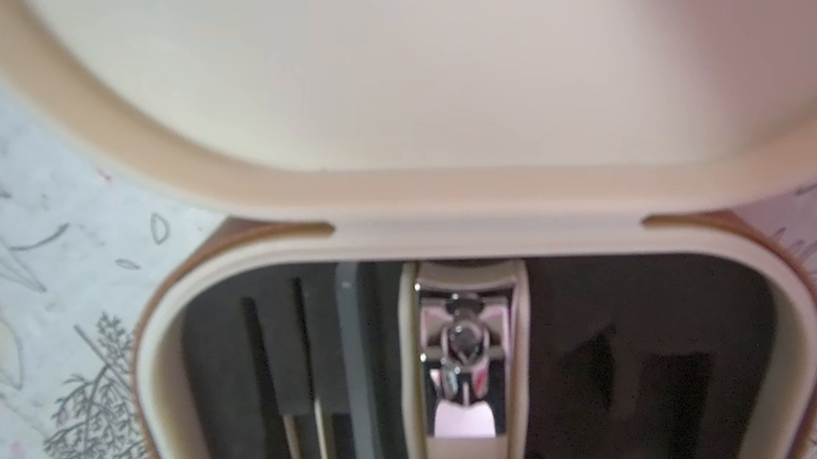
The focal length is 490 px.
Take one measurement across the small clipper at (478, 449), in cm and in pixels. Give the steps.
True size ≈ 1.8 cm
Edge pixels: (414, 451), (523, 448)
Size in pixels = √((523 - 414)² + (451 - 448)²) = 109 px
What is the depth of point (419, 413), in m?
0.08
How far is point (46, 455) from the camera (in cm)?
10.6
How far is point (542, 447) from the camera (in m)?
0.09
